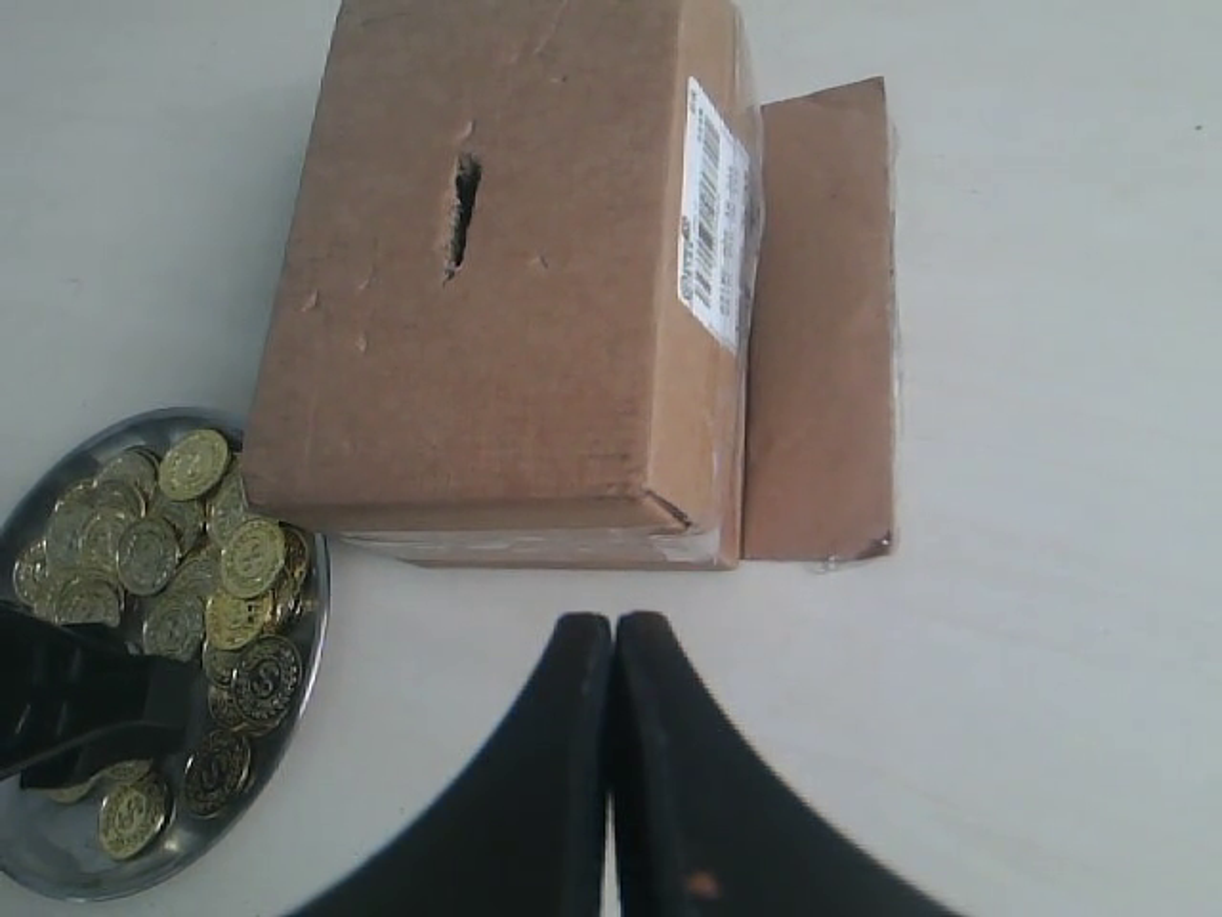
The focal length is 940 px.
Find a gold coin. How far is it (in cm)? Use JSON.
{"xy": [193, 467], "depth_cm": 41.6}
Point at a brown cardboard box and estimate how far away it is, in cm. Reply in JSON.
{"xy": [493, 383], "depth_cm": 26.3}
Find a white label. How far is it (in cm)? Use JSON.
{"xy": [715, 157], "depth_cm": 29.7}
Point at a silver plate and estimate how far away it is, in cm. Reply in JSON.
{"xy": [52, 854], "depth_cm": 38.1}
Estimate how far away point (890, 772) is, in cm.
29.0
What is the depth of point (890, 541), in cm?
31.2
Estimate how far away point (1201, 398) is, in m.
0.296
